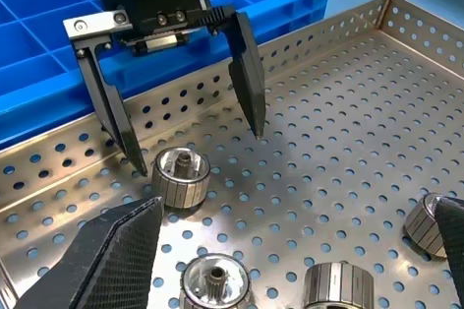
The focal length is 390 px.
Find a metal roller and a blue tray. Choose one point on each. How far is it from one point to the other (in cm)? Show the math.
Metal roller: pixel (337, 287), depth ≈ 18.5 cm
Blue tray: pixel (0, 83), depth ≈ 25.9 cm
Gap across the image ≈ 24.2 cm
Depth gap = 25.9 − 18.5 = 7.4 cm
Total distance = √(gap across the image² + depth gap²) = √(24.2² + 7.4²) = 25.3 cm
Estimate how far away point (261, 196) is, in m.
0.258
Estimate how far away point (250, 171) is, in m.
0.271
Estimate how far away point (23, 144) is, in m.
0.216
